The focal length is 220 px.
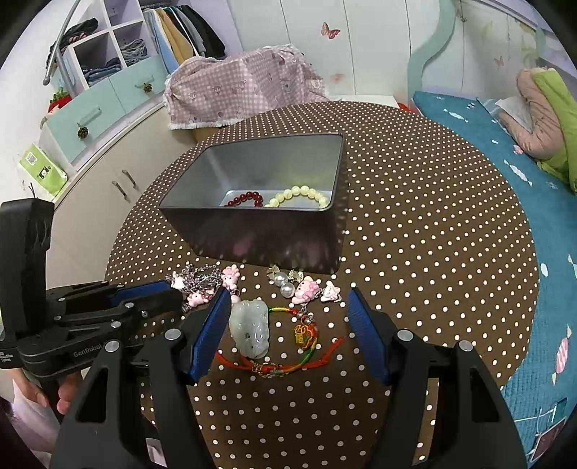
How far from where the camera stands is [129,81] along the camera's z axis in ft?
2.237

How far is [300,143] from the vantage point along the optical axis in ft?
0.617

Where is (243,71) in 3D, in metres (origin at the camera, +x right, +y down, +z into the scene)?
(-0.182, -0.673, 0.723)

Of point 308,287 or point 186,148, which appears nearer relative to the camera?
point 308,287

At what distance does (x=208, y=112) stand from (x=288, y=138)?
975 millimetres

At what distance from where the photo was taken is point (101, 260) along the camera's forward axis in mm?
661

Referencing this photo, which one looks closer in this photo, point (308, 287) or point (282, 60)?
point (308, 287)

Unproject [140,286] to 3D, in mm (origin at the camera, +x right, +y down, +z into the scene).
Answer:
(-136, 47, 170)

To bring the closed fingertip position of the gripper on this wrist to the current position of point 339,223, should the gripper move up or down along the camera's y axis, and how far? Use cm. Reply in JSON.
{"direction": "up", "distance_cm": 4.5}

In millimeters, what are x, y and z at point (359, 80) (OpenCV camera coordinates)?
(485, -1052, 1197)

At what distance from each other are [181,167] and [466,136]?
1120mm

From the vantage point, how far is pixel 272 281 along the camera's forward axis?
6.98 inches

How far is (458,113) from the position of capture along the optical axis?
2.763 ft

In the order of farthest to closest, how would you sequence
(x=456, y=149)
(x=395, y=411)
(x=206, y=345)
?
(x=456, y=149) → (x=206, y=345) → (x=395, y=411)

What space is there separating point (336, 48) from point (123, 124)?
1.332 m

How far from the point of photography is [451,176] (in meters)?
0.205

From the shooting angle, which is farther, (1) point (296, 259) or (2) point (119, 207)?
(2) point (119, 207)

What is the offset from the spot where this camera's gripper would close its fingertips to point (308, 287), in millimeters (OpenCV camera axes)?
(14, 1, 29)

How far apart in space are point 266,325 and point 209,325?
6.9 cm

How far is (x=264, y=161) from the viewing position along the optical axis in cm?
21.7

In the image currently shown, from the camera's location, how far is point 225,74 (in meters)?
0.748

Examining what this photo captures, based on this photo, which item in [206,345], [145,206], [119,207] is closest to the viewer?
[206,345]

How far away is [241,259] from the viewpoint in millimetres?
191

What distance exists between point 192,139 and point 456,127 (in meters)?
1.403

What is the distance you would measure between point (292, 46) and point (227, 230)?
1.436 m

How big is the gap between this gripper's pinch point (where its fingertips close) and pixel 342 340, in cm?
4.8

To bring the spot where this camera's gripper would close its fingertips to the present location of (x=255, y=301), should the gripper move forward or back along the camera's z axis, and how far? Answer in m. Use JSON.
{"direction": "forward", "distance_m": 0.028}
